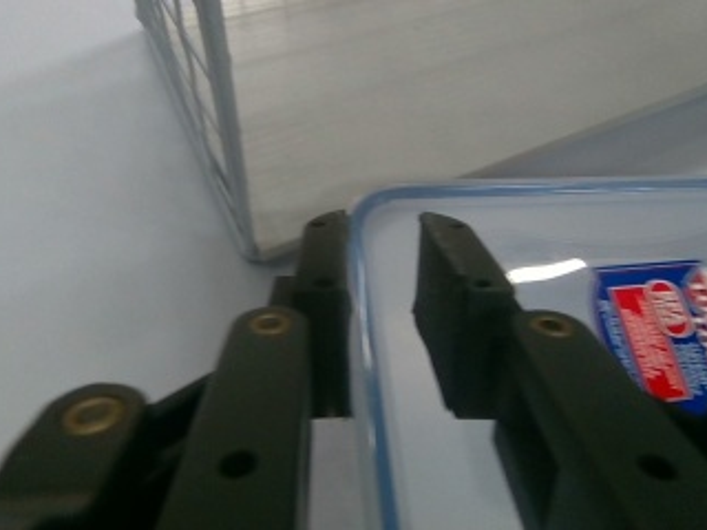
[request] how far away is the container at (x=591, y=241) from the camera in this shot
[reply] 160 mm
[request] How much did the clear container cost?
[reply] The photo can't show what the container cost.
[request] What's the distance to point (x=361, y=493) from the camera position?
[reply] 182 mm
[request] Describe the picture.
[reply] A dark gripper's two fingers straddle the blue-tinted edge of a clear container holding a blue and red package or label, with a wire-sided basket or tray behind it on a pale surface.
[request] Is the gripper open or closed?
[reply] The gripper is open, with a gap between its two dark fingers.
[request] How far does point (x=323, y=378) lie from the point of view of this shot?
[reply] 83 mm
